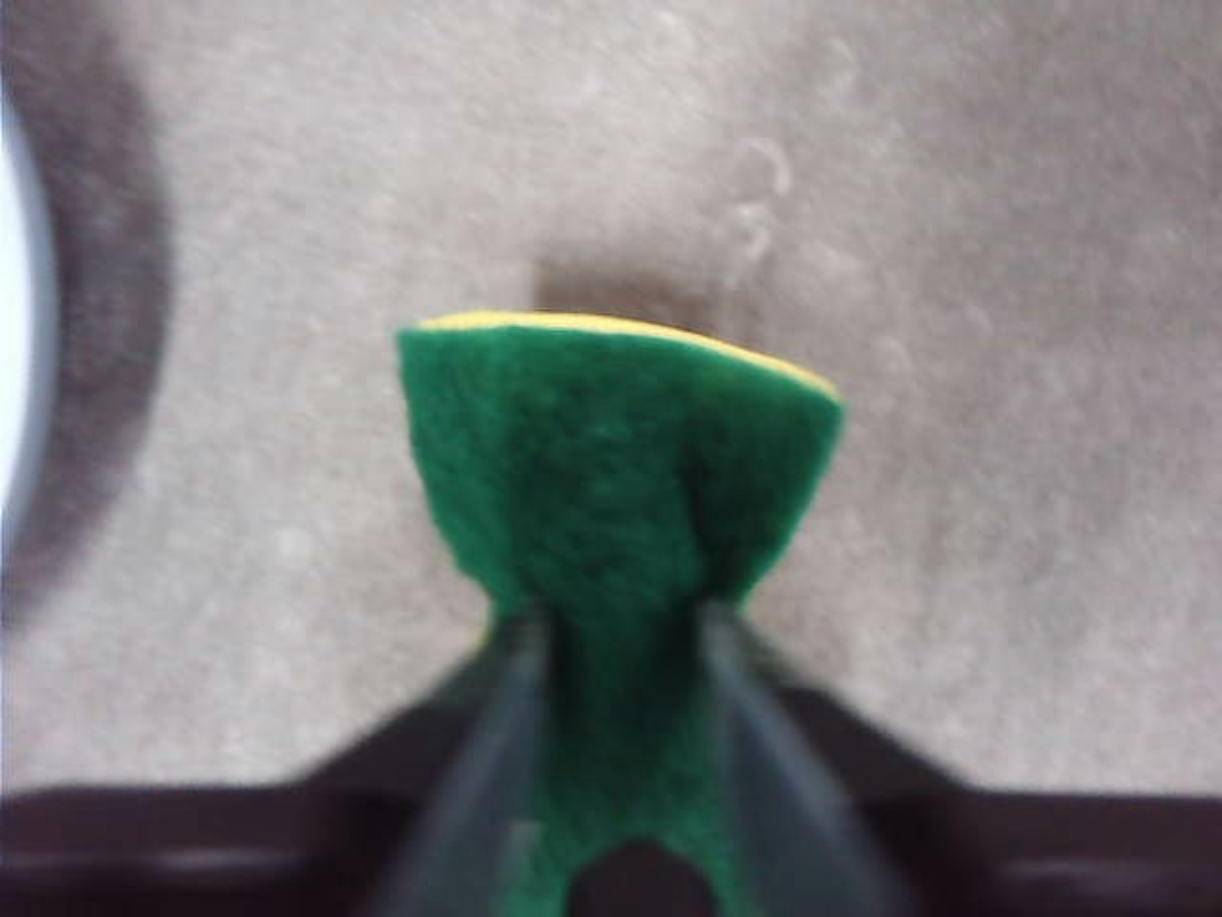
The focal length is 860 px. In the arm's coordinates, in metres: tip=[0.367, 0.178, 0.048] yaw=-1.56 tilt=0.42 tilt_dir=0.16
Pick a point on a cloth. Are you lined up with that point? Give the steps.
Cloth: pixel (613, 461)
Going straight down, the gripper lands at: (625, 622)
Offset right in the image ≈ -0.002 m
Offset up in the image ≈ 0.025 m
Image right, in the arm's axes = (cos(yaw), sin(yaw)) = (cos(-1.56), sin(-1.56)) = (0.011, -1.000)
Image up, in the arm's axes = (-sin(yaw), cos(yaw)) = (1.000, 0.011)
Move = offset right × image right + offset up × image up = -0.002 × (0.011, -1.000) + 0.025 × (1.000, 0.011) = (0.025, 0.002) m
New position = tip + move = (0.367, 0.178) + (0.025, 0.002) = (0.392, 0.180) m
Length of the move = √(0.025² + 0.002²) = 0.025 m
Lined up (within 0.02 m)? 0.025 ≥ 0.02, so no
